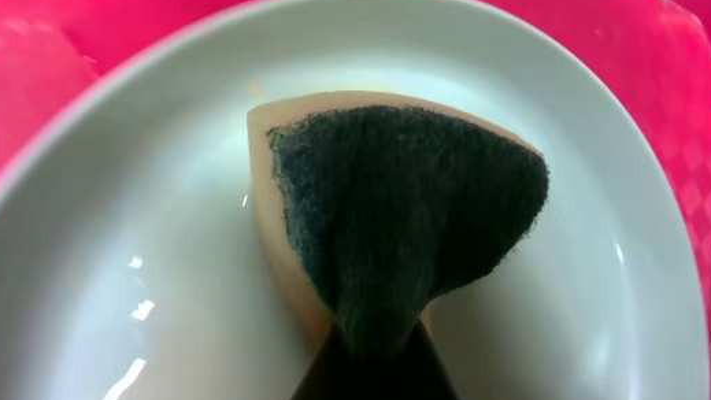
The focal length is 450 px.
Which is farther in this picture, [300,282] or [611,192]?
[611,192]

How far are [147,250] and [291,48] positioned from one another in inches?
2.06

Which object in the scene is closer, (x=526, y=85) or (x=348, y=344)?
(x=348, y=344)

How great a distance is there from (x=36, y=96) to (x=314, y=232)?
5.7 centimetres

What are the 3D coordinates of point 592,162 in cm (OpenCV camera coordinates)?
(7.8, -1.2, 14.1)

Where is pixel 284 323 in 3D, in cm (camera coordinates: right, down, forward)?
(-1.6, 2.7, 10.0)

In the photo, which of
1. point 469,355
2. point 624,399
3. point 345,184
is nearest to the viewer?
point 345,184

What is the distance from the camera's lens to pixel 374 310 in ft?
0.25

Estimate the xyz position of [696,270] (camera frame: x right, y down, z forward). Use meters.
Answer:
(0.132, 0.027, 0.164)

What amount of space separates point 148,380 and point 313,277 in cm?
3.9

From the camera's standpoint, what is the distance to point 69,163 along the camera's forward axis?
0.276ft

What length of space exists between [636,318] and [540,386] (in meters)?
0.05

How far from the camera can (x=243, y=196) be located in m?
0.10

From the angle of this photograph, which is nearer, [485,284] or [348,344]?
[348,344]

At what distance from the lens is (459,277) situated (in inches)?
3.50

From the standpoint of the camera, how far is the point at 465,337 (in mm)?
116

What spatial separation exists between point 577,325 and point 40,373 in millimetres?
135

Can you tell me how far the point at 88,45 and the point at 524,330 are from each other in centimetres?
12.5

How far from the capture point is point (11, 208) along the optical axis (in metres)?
0.08

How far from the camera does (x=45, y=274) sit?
0.08 meters

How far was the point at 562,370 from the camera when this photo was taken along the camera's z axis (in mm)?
130

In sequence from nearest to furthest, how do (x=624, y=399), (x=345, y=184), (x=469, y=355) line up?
(x=345, y=184)
(x=469, y=355)
(x=624, y=399)

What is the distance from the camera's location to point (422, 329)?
0.09 meters
